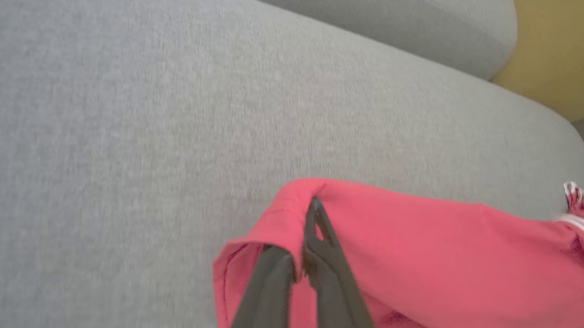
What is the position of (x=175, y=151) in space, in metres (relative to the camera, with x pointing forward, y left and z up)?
(0.171, 0.071, 0.007)

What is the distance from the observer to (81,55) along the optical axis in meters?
0.168

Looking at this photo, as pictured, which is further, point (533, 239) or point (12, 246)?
point (533, 239)

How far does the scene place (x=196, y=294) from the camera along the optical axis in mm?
152

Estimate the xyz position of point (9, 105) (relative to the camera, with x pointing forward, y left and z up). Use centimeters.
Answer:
(14.5, 15.2, 3.1)

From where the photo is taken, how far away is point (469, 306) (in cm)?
17.9

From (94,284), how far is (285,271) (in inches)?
4.85

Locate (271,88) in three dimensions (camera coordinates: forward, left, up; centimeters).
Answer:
(21.5, 1.6, 5.8)

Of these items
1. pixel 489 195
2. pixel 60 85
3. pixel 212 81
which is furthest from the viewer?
pixel 489 195

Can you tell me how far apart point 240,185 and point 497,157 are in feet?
1.028

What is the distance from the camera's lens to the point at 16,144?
0.141 metres

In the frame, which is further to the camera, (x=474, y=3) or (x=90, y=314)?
(x=474, y=3)

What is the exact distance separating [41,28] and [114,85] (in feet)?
0.177

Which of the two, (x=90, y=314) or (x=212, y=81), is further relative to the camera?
(x=212, y=81)

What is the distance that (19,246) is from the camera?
129 mm

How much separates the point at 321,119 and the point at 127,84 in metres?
0.136

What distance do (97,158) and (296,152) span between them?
0.403 ft

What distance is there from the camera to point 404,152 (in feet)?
0.820

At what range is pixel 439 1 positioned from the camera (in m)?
0.436

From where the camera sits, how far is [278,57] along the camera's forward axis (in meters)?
0.230

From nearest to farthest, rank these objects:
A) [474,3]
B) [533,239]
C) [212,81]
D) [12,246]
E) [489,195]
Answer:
[12,246] < [212,81] < [533,239] < [489,195] < [474,3]

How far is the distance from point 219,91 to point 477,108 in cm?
32.3

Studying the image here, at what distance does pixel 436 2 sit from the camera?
17.08 inches
